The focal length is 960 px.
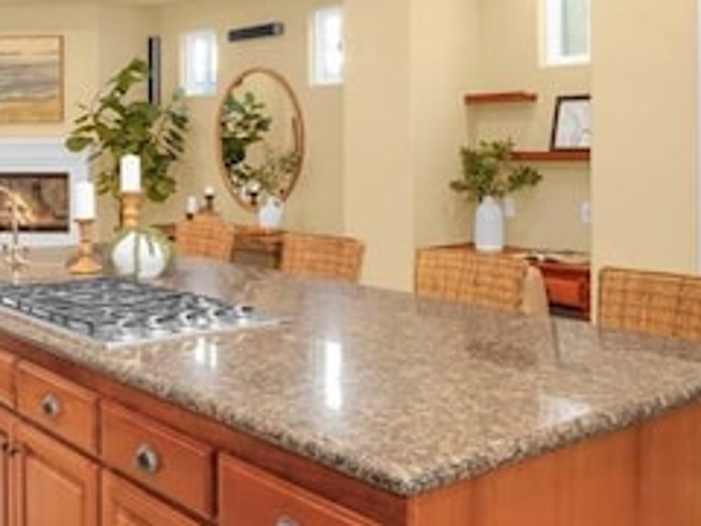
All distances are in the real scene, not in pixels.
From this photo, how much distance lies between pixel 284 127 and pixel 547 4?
2384 mm

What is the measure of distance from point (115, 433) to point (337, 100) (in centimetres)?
506

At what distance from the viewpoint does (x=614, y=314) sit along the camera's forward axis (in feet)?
9.20

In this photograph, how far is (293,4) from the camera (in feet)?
23.7

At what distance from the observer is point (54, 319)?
2.49 m

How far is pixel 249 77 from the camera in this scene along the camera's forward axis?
7.62m

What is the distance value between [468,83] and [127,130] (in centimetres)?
327

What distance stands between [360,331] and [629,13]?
229 cm

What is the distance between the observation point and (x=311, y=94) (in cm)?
713

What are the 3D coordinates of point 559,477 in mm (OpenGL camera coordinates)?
(353, -363, -1744)

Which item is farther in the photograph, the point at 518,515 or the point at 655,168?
the point at 655,168

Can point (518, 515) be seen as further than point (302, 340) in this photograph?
No

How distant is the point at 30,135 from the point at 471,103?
434cm

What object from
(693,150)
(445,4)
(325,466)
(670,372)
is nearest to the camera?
(325,466)

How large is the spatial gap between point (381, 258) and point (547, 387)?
400cm

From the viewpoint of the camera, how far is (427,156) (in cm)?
576

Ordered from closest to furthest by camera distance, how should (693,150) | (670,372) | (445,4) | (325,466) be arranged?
(325,466)
(670,372)
(693,150)
(445,4)

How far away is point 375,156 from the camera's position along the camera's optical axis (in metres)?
5.91

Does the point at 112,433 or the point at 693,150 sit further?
the point at 693,150

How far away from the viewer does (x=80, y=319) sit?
8.00 feet

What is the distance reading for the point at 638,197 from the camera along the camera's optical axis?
13.5 feet

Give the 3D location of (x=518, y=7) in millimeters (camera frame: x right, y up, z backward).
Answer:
(1008, 1560, -5823)

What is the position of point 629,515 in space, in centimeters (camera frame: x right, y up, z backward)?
(51, -46, -190)
